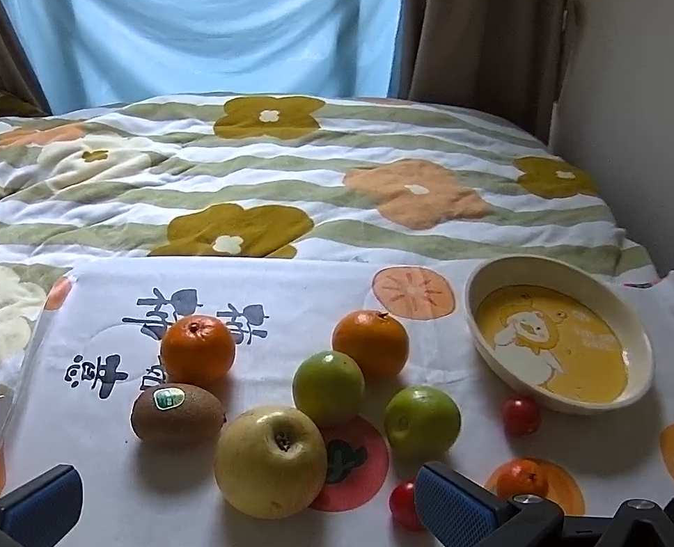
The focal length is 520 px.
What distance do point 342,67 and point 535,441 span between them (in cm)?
154.1

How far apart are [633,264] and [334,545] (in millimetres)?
859

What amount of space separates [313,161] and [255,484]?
2.994ft

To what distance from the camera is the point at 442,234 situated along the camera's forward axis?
0.94 meters

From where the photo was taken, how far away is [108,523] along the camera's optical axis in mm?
287

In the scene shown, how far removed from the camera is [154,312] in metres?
0.45

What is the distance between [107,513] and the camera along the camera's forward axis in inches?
11.51

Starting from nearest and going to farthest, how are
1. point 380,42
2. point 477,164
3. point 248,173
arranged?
point 248,173, point 477,164, point 380,42

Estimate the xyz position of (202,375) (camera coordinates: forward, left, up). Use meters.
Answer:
(0.375, 0.100, -0.076)

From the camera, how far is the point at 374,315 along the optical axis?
1.314ft

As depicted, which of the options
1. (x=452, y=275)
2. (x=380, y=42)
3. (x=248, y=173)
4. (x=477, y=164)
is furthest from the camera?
(x=380, y=42)

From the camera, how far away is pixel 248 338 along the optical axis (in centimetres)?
43.7

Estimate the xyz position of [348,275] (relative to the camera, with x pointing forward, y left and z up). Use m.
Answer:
(0.522, -0.012, -0.002)

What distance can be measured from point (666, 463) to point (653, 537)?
1.267ft

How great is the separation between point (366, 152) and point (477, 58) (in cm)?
66.1

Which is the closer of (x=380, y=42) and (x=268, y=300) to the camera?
(x=268, y=300)

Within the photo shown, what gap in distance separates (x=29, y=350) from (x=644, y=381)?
1.763 feet

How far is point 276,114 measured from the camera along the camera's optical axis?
129.4cm

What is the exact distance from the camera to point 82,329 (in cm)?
42.5

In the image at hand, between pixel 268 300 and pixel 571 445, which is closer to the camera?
pixel 571 445

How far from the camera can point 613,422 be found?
1.311ft

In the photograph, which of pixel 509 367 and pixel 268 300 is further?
pixel 268 300

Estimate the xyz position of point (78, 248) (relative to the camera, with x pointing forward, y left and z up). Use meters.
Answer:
(0.855, 0.461, 0.057)
